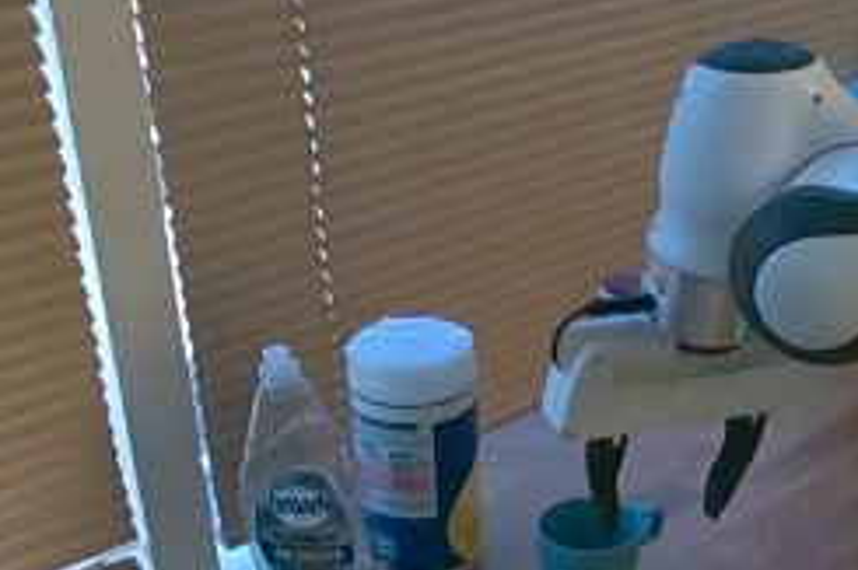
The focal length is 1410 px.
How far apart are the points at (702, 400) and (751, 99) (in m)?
0.221
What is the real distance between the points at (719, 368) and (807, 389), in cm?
7.7
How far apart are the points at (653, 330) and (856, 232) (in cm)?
20.3
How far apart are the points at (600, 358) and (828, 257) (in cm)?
20.0
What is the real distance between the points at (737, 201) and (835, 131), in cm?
6.7
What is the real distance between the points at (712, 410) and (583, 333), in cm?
12.0
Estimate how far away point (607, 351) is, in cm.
89.3
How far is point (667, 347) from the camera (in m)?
0.909
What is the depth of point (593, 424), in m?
0.926
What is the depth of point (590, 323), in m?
0.893
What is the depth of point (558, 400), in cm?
91.6
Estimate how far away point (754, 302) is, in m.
0.760
